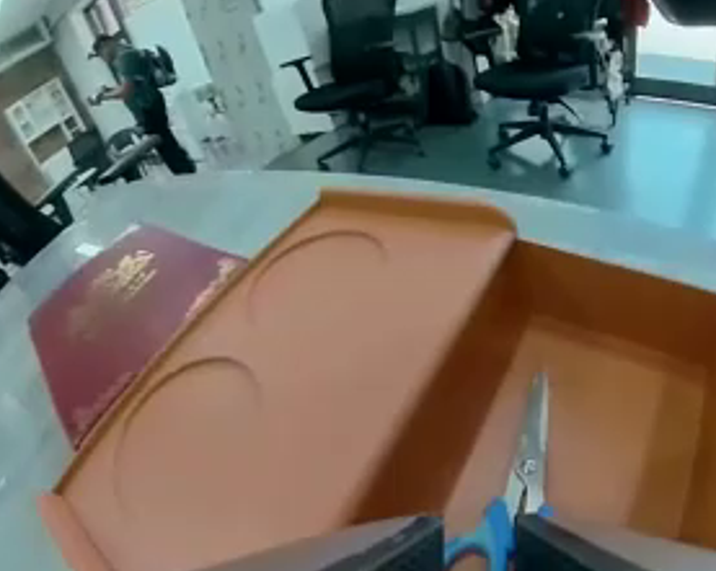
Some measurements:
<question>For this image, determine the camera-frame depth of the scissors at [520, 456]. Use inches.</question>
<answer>6.4 inches</answer>
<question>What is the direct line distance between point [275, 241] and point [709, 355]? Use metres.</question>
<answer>0.265 metres</answer>
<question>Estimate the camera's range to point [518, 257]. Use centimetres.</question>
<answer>20.1 centimetres</answer>
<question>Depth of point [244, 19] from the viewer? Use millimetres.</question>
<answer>2931 millimetres</answer>
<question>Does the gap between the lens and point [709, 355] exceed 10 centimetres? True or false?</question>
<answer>True</answer>
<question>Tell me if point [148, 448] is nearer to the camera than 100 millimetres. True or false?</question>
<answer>False</answer>
